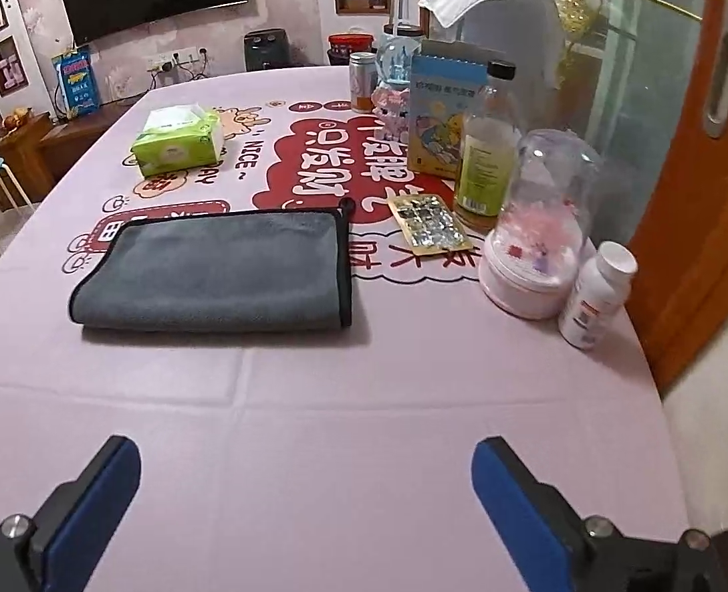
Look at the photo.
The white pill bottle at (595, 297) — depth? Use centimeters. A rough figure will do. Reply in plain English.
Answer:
The estimated depth of the white pill bottle at (595, 297) from the camera is 33 centimetres.
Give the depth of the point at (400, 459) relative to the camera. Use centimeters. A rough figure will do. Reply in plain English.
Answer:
The distance between the camera and the point at (400, 459) comes out to 30 centimetres.
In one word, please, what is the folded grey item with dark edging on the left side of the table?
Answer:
Cloth
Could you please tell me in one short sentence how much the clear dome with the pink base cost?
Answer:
I'm afraid the photo can't tell me its price.
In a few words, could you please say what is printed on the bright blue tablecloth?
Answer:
The tablecloth is actually pink.
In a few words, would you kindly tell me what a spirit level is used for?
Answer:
Checking whether a surface is level.
